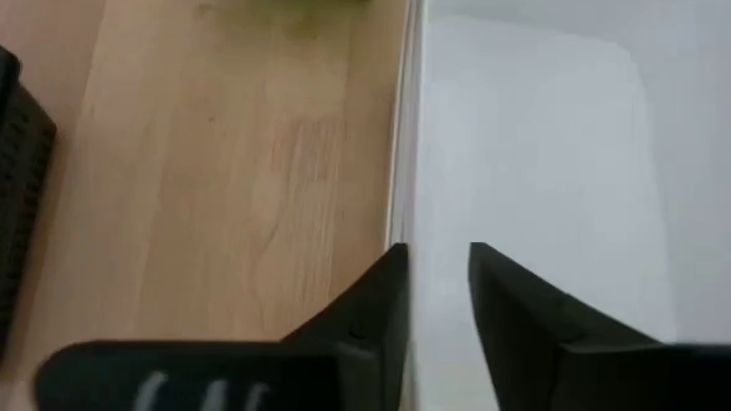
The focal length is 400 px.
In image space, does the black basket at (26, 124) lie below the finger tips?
no

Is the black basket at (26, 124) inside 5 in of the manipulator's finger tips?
no

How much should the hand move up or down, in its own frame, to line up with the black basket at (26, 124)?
up by 0.9 in

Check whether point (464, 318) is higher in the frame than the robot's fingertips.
no

